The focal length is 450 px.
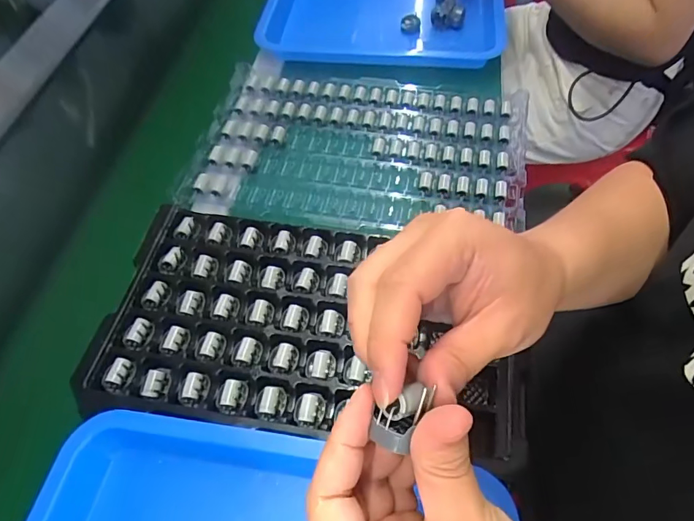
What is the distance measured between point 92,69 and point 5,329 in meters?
0.92

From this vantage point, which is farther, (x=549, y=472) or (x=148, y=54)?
(x=148, y=54)

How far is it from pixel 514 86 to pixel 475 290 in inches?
31.60

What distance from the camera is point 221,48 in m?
1.34

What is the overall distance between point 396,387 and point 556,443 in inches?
7.86

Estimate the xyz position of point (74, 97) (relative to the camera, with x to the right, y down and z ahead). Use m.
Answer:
(-0.835, -0.500, 1.491)

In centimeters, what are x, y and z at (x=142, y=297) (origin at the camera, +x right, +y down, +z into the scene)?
(-18.3, 3.5, 42.6)

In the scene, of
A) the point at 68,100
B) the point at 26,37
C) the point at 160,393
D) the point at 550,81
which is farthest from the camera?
the point at 68,100

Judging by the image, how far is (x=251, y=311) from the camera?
415 mm

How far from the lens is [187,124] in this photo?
153.2cm

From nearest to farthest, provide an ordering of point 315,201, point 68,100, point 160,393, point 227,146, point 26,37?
point 160,393 < point 315,201 < point 227,146 < point 26,37 < point 68,100

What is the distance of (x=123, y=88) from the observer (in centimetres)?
149.7

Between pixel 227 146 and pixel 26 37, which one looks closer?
pixel 227 146

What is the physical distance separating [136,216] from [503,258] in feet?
5.66

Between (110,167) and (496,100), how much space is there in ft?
4.80

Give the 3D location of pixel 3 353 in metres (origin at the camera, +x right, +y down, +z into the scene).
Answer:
(-1.148, 0.319, 1.610)

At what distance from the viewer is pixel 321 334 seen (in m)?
0.39

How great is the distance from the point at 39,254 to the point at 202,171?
57.85 inches

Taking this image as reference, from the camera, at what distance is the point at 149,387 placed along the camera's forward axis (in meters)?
0.38

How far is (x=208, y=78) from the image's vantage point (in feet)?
4.71

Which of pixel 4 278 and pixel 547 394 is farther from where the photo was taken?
pixel 4 278

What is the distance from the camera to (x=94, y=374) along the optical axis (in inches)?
15.47

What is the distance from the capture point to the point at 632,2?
1.850 feet
